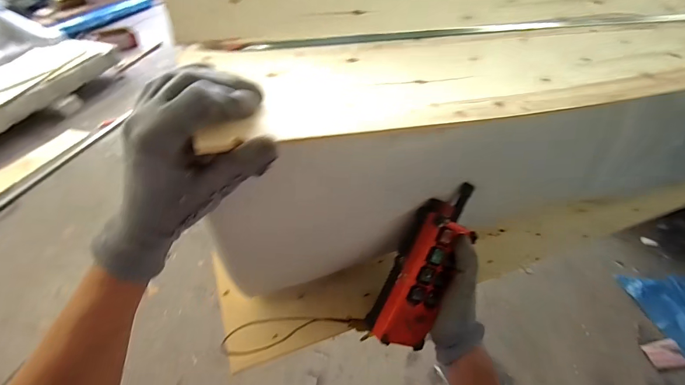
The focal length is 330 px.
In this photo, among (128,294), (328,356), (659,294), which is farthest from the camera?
(659,294)

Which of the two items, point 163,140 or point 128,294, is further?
point 128,294

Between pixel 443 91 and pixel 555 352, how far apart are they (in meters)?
1.802

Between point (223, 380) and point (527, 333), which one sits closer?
point (223, 380)

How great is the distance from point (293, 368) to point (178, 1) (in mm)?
1433

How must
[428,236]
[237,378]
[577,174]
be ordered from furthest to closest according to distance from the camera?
[237,378] > [577,174] > [428,236]

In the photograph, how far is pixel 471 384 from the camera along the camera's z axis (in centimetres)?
36.7

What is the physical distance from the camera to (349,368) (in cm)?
150.7

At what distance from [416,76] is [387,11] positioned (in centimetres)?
16.2

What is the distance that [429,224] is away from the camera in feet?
1.211

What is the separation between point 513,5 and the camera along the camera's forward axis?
0.523 metres

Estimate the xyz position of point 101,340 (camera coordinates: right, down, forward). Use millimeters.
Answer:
(-181, 112, 247)

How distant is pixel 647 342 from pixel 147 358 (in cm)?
251.4

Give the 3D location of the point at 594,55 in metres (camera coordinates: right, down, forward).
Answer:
(0.347, -0.188, 0.453)

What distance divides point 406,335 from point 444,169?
7.88 inches

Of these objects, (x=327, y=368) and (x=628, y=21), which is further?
(x=327, y=368)

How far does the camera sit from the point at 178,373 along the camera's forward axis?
1.460m

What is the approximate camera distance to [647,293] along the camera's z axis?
6.379ft

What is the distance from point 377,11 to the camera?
1.461ft

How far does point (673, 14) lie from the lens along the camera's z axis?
2.052 feet

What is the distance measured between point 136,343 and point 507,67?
6.034ft

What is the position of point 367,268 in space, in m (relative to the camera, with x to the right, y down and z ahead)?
(0.037, 0.110, 0.480)

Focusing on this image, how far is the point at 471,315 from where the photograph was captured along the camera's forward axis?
365 millimetres
